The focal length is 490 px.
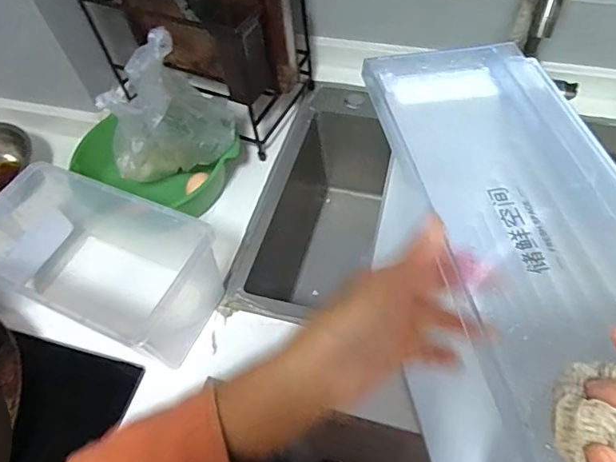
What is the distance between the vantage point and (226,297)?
26.40 inches

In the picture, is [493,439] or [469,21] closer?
[493,439]

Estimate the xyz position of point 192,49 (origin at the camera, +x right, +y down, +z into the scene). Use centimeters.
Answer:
(-19.0, -29.9, 79.9)

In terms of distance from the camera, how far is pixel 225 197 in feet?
2.570

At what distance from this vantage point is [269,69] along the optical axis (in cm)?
71.2

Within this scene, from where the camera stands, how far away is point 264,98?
853 millimetres

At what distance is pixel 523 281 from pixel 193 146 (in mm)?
442

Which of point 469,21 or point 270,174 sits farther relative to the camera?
point 469,21

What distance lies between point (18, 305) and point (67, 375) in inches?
7.85

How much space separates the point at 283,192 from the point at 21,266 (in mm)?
371

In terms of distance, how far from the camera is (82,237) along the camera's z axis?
0.732m

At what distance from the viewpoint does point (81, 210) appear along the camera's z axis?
0.729 metres

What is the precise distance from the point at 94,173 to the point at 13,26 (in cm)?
40.4

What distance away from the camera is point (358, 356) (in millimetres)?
288

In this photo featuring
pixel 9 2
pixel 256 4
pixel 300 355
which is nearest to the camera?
pixel 300 355

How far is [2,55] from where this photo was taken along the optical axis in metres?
0.975

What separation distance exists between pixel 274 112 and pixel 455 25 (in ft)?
1.267

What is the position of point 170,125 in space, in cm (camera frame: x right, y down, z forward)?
(-16.5, -12.8, 59.3)

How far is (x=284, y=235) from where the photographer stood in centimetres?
78.8

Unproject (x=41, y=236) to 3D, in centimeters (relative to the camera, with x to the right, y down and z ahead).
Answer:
(-36.4, 0.7, 68.7)

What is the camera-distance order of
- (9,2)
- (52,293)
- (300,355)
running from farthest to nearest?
1. (9,2)
2. (52,293)
3. (300,355)

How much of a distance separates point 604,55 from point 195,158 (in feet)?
2.165
